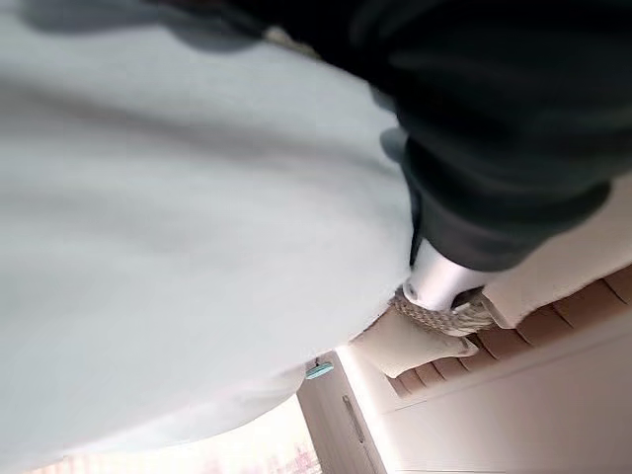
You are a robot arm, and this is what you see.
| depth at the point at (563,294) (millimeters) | 890 |
